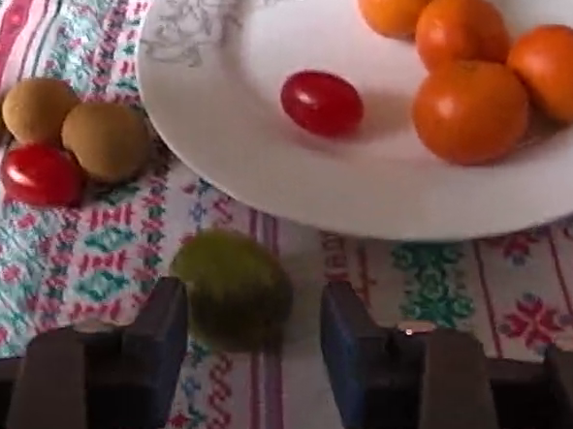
### If every pixel's y is replaced by the image height minus y, which side of the fuzzy dark green round fruit at (x=233, y=290) does the red cherry tomato at (x=322, y=103) land on, right or left? Answer in JSON.
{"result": "right"}

### If the true camera distance of the red cherry tomato at (x=322, y=103) were mistakenly recorded as the distance of the fuzzy dark green round fruit at (x=233, y=290), would the recorded value for the fuzzy dark green round fruit at (x=233, y=290) be too low or too high? Answer in JSON.
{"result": "too high"}

### In a mirror-image copy of this picture, where would the red cherry tomato at (x=322, y=103) be relative to the fuzzy dark green round fruit at (x=233, y=290): left or right? Answer in JSON.
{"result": "left"}

